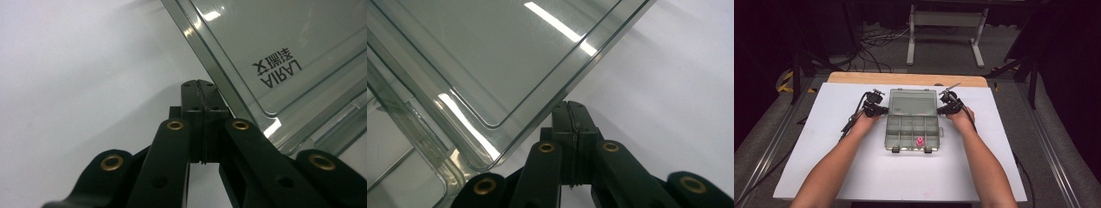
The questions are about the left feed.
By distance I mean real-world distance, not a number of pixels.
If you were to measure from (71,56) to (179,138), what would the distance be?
83 millimetres

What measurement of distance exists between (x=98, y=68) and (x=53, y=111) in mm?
33

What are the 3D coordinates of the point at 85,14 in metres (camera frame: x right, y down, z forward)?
(-0.061, -0.056, 0.116)

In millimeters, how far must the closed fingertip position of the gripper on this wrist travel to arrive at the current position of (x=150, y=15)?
70

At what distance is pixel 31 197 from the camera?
86 mm

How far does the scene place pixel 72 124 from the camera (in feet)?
0.32

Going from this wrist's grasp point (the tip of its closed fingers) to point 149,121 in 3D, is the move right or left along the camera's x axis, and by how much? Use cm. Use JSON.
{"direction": "left", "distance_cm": 2.9}

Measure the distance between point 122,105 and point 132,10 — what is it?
0.211 feet

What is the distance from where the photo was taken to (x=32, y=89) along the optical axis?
0.325 ft

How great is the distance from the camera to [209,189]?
101 mm

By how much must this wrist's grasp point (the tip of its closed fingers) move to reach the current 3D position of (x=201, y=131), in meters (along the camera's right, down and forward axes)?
(-0.001, 0.011, -0.025)

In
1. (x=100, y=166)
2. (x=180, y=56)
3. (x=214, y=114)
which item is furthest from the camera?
(x=180, y=56)

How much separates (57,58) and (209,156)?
0.10 m

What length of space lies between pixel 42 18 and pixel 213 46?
10.4 centimetres

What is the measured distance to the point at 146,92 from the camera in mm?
109

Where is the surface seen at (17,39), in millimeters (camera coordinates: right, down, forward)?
(-93, -36, 105)

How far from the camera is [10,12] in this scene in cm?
10.8

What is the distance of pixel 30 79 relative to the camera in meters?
0.10

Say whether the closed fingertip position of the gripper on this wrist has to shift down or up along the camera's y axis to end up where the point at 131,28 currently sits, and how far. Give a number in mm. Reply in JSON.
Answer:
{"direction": "up", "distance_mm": 50}

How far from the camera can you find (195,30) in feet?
0.39

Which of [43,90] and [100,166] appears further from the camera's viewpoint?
[43,90]

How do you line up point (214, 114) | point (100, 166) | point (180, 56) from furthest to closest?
point (180, 56), point (214, 114), point (100, 166)

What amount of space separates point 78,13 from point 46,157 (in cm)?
8.6

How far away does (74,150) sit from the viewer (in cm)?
9.5

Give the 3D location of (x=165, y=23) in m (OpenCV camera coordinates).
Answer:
(-0.012, -0.054, 0.124)

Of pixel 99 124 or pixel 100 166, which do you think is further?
pixel 99 124
